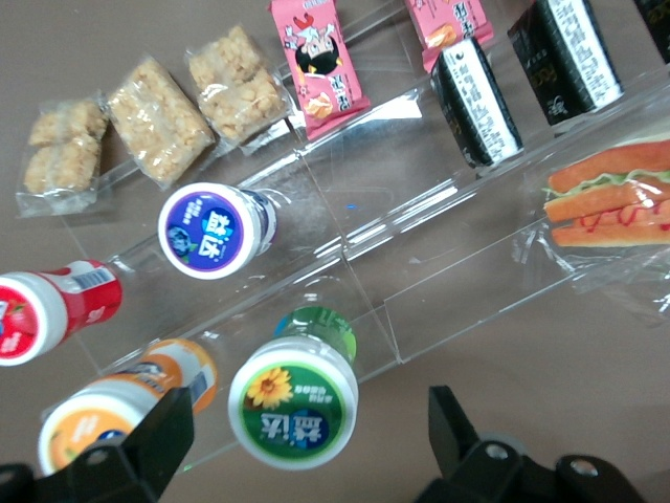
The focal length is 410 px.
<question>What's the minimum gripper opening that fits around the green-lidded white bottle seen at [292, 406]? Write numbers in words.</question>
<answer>five centimetres</answer>
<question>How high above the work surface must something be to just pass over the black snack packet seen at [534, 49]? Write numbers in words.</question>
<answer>thirteen centimetres</answer>
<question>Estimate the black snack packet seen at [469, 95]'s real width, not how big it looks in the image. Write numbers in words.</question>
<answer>four centimetres</answer>
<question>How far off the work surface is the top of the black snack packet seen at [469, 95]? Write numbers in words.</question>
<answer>fourteen centimetres</answer>
